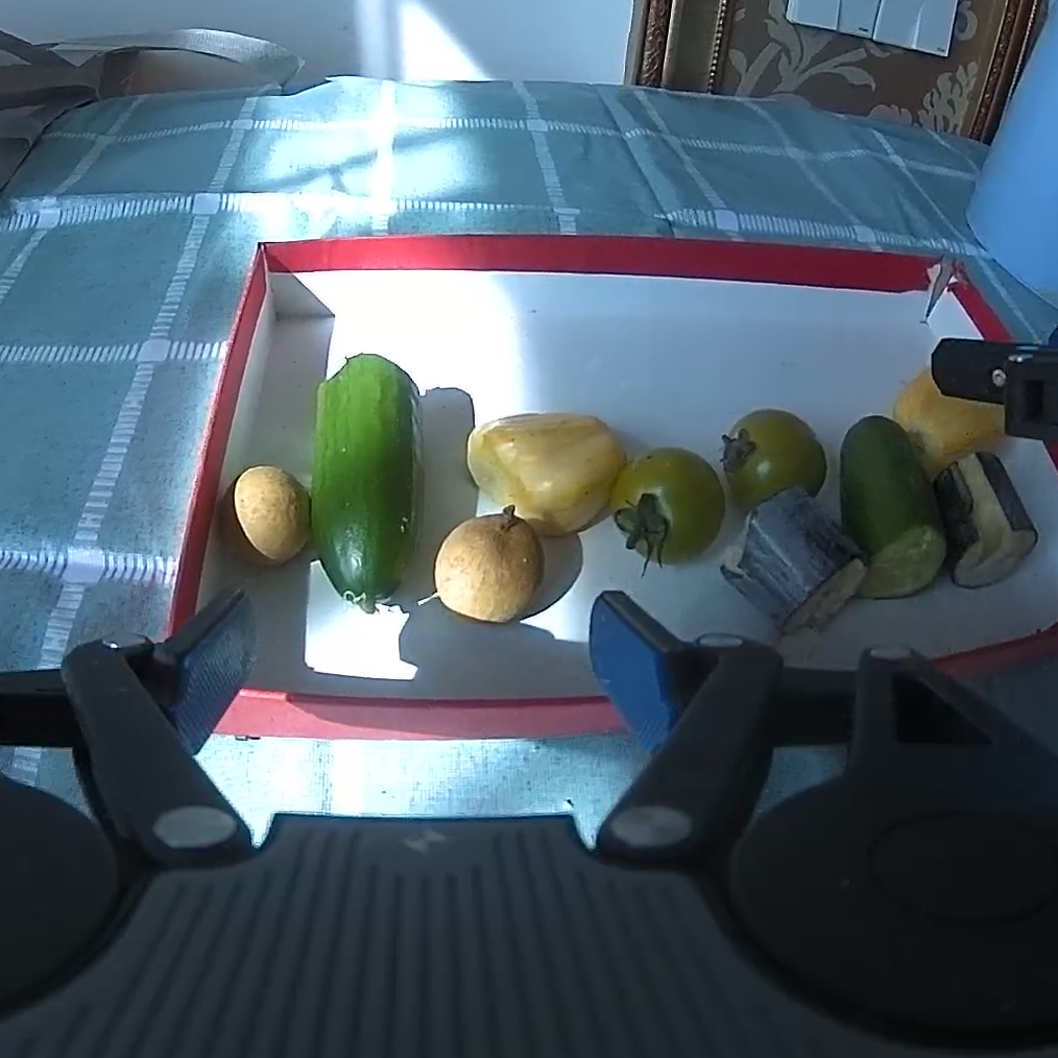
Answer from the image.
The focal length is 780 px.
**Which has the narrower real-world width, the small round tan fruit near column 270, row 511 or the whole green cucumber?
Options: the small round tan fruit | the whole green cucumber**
the small round tan fruit

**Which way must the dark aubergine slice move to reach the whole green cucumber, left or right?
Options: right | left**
left

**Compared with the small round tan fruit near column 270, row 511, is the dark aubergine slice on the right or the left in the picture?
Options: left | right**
right

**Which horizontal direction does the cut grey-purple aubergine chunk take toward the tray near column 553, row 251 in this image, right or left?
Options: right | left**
left

